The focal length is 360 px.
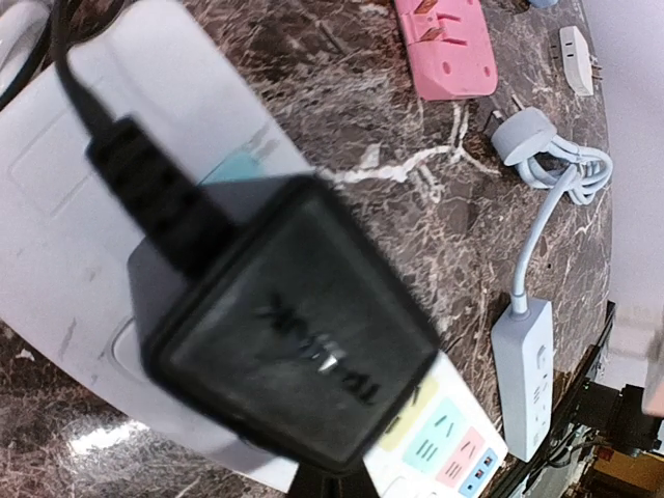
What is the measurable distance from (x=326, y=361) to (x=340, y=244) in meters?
0.013

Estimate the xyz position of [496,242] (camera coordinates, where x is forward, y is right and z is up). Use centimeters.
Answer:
(19.8, 10.5, 0.5)

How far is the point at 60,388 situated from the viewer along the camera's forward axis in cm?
8.4

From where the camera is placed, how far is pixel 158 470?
0.103m

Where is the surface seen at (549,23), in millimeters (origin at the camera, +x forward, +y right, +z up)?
(236, 209, 209)

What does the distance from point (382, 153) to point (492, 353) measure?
0.160 meters

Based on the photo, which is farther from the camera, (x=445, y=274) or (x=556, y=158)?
(x=556, y=158)

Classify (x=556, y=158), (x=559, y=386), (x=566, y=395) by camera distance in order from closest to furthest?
1. (x=556, y=158)
2. (x=559, y=386)
3. (x=566, y=395)

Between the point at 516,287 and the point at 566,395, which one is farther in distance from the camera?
the point at 566,395

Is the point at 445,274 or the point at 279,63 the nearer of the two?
the point at 279,63

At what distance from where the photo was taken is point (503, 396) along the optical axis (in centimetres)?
22.7

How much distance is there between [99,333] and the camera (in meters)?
0.065

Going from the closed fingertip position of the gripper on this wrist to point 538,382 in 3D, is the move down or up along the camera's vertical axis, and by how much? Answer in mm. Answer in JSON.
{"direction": "down", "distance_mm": 42}

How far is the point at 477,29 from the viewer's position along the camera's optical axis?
0.145 metres

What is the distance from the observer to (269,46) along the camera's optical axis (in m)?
0.108

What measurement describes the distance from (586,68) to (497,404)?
0.328 m

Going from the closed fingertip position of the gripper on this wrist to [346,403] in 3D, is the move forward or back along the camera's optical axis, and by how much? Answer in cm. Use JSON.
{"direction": "back", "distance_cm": 5.2}

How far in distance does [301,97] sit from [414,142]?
58 millimetres

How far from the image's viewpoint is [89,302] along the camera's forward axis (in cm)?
6.3

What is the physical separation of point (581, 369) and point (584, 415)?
66mm

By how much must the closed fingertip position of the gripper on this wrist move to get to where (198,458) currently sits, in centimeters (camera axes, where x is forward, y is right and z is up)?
(1.9, -4.9, -2.3)

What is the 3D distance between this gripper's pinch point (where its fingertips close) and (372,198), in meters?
0.090

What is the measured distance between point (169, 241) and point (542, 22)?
346 millimetres

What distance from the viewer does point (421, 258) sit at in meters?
0.161

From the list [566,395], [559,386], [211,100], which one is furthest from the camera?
[566,395]

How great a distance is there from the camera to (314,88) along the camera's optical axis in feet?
0.393

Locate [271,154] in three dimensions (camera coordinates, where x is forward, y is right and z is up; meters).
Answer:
(0.082, -0.012, 0.023)
